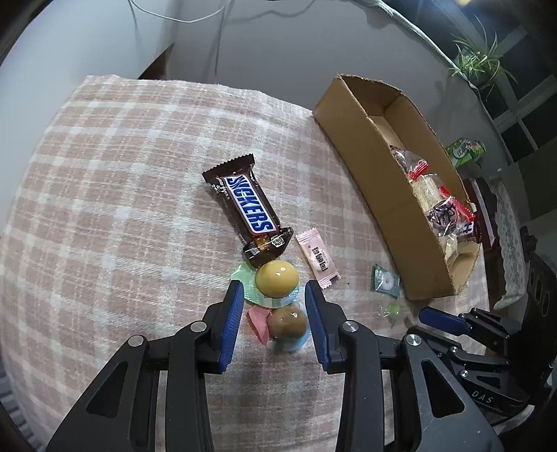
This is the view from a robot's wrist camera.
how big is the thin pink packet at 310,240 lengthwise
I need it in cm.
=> 4.8 centimeters
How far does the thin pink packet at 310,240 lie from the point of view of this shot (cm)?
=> 17.2 centimeters
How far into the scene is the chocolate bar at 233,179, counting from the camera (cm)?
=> 15.1 centimeters
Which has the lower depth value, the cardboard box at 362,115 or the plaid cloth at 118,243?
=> the plaid cloth
